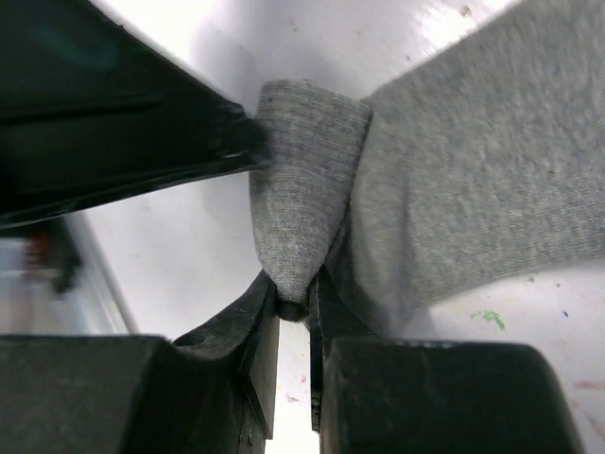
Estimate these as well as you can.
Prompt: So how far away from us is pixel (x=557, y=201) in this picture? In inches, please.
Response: 4.3 in

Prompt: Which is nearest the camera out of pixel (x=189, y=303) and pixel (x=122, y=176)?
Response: Pixel (x=122, y=176)

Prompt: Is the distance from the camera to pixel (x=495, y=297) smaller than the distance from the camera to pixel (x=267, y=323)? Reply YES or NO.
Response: NO

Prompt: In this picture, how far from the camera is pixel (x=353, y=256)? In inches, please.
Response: 5.6 in

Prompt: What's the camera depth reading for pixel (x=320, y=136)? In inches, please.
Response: 5.2 in

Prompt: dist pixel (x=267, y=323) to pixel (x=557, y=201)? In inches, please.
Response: 3.6 in

